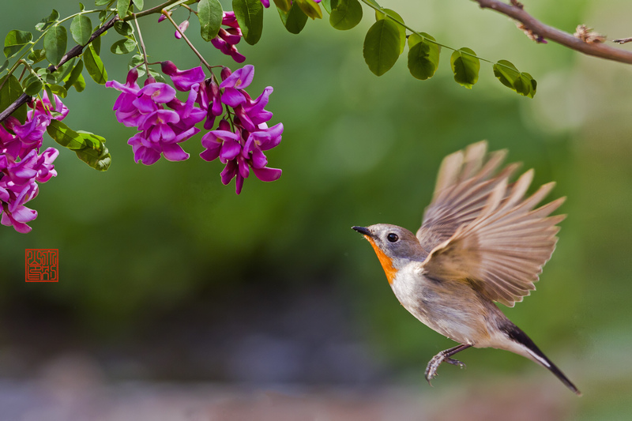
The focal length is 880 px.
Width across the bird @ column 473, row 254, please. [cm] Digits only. 9.5
